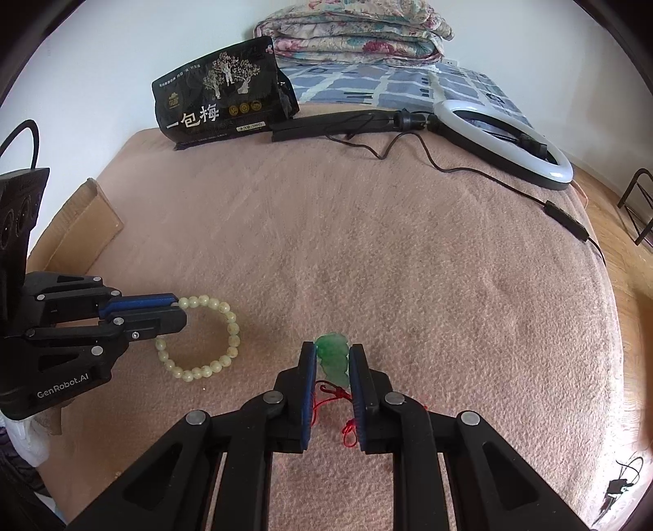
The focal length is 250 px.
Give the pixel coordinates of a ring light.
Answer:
[502,143]

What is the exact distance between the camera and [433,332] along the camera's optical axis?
14.8 cm

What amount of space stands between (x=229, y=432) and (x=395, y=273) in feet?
0.470

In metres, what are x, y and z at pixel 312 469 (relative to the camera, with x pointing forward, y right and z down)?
(0.113, -0.009, 0.103)

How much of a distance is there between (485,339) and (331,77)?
2.421 ft

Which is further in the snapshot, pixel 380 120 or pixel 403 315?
pixel 380 120

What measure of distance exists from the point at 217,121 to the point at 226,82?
0.068 meters

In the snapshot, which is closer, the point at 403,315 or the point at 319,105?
the point at 403,315

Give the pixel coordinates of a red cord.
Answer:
(339, 393)

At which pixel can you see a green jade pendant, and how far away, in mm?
[333,355], 121 mm

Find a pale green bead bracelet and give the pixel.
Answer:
[220,327]

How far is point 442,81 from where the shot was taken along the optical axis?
0.520 metres

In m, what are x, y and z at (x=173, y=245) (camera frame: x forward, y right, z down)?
(0.212, -0.152, -0.038)

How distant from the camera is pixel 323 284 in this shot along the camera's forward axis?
17.4cm

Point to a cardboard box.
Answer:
(78, 229)

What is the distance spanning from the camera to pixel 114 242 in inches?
9.21

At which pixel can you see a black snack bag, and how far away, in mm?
[223,102], 278 mm

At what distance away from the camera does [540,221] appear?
0.621 ft

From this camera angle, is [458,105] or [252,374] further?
[458,105]

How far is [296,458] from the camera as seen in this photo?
116 mm

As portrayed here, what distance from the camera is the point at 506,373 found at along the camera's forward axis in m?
0.126

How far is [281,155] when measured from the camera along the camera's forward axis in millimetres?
273

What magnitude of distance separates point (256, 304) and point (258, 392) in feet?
0.198
